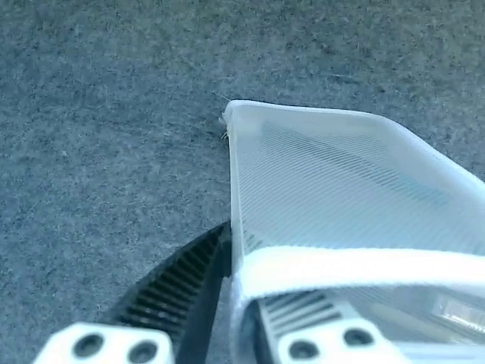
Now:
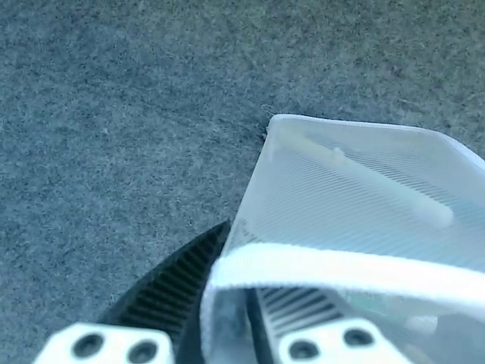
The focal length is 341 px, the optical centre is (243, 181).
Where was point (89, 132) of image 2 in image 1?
[49, 157]
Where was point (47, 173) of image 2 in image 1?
[17, 202]
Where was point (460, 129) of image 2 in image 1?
[394, 92]
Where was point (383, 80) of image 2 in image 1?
[314, 59]
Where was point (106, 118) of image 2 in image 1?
[63, 141]
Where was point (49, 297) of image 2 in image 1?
[40, 317]
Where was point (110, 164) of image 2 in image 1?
[74, 184]
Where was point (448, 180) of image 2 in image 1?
[386, 141]
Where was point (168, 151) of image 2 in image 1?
[126, 161]
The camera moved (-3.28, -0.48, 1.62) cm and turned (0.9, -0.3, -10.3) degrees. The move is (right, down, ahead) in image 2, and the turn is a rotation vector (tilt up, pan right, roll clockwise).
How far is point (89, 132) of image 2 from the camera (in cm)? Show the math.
Match in image 1: (49, 157)
Lens distortion: small
With the camera's turn undone = (49, 157) rotated by (-0.9, 0.3, 10.3) degrees = (59, 128)
Shift in x = 59 − 89 = -30 px
Pixels from centre = 59 − 243 = -184 px
Depth = (focal length × move right − pixels from centre × move ahead) / shift = (341 × (-3.28) − (-184) × 1.62) / (-30) = (-1118.48 − (-298.08)) / (-30) = -820.4 / (-30) = 27.3 cm
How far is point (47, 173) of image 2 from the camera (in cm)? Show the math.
Match in image 1: (17, 202)
Lens distortion: small
With the camera's turn undone = (17, 202) rotated by (-0.9, 0.3, 10.3) degrees = (19, 167)
Shift in x = 19 − 47 = -28 px
Pixels from centre = 19 − 243 = -224 px
Depth = (focal length × move right − pixels from centre × move ahead) / shift = (341 × (-3.28) − (-224) × 1.62) / (-28) = (-1118.48 − (-362.88)) / (-28) = -755.6 / (-28) = 27.0 cm
